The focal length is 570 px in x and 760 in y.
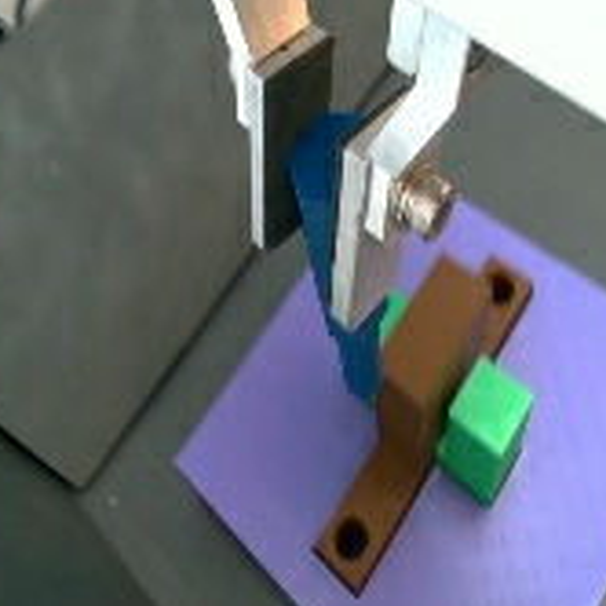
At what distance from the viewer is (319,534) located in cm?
32.6

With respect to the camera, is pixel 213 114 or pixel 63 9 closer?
pixel 63 9

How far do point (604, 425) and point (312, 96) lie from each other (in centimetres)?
26.0

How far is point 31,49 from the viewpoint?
0.41 m

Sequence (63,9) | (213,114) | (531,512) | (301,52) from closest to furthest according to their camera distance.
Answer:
(301,52), (531,512), (63,9), (213,114)

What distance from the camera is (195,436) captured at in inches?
14.43

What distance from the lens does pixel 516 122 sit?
499 mm

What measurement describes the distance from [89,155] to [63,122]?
2.4 centimetres

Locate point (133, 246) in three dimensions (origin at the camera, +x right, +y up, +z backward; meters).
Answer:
(-0.131, 0.032, -0.440)

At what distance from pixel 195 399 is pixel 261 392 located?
91 millimetres

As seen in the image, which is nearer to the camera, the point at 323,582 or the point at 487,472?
the point at 487,472

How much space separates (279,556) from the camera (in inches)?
12.80

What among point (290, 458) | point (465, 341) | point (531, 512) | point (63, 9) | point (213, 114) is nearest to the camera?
point (465, 341)

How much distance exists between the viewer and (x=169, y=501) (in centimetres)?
41.0

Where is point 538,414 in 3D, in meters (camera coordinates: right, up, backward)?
(0.137, -0.049, -0.333)

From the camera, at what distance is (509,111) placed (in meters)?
0.51

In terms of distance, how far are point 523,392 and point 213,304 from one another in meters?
0.26

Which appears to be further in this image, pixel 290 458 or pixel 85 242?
pixel 85 242

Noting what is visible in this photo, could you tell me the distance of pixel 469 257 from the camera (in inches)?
15.22

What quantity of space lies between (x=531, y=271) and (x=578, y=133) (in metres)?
0.16

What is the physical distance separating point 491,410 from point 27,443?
12.66 inches

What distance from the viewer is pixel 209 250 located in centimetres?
46.8

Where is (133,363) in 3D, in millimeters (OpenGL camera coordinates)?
(-132, -35, -439)
